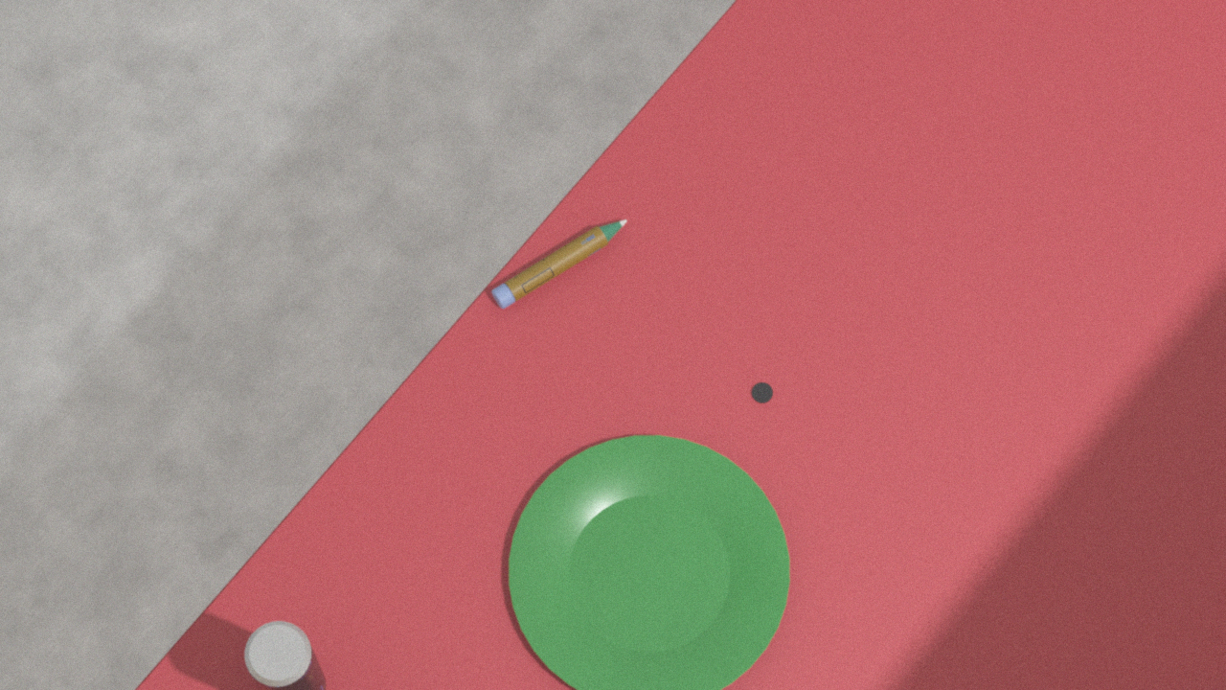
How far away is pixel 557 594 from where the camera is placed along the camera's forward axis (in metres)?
2.814

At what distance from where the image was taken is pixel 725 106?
2.954 m

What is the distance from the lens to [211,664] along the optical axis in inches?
110.53

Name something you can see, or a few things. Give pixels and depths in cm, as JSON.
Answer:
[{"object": "can", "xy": [283, 658], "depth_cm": 267.2}, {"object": "plate", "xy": [648, 567], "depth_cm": 282.4}]

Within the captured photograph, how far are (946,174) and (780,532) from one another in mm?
357

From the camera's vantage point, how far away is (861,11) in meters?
2.980

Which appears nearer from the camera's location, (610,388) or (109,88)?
(610,388)

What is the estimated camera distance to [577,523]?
283.4cm

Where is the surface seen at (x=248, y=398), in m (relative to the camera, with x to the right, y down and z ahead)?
(-0.386, 0.056, 3.579)

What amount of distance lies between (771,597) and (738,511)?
7.9 cm

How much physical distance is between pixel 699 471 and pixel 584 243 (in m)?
0.223

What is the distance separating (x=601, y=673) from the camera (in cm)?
279.0

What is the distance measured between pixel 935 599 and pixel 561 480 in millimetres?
328

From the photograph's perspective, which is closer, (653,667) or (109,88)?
(653,667)

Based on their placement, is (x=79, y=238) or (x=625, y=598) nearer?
(x=625, y=598)

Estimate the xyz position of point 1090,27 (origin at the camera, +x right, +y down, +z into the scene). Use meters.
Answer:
(0.420, -0.280, 2.973)

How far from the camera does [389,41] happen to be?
3.702m

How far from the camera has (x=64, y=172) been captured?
3659 mm
